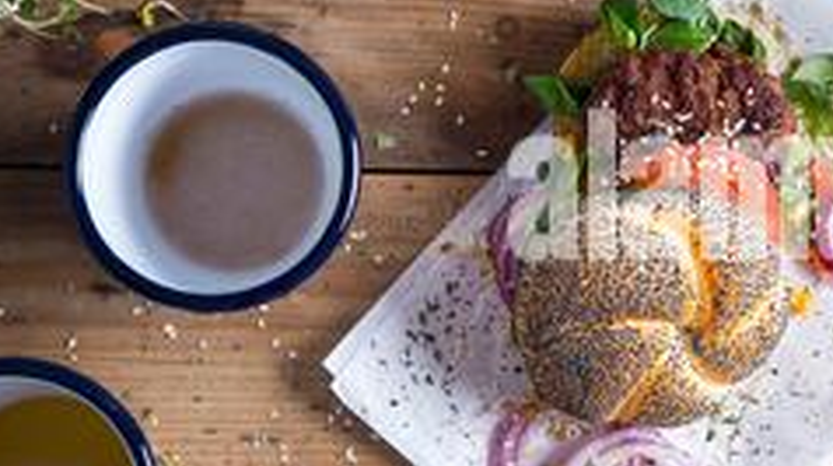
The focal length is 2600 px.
As the crow flies, the white parchment paper near (789, 401) to the sesame seed bun near (649, 310) is 79 millimeters.
The white enamel bowl near (145, 113) lies at roughly 983 millimeters from the camera.
Measured point to point, the white enamel bowl near (145, 113) and the point at (516, 404) are 183 millimeters apart.
Relative to the camera, the point at (516, 404) sits at a depth of 1029 millimeters.
Measured from the camera, the sesame seed bun near (649, 310) is 988 millimeters away.
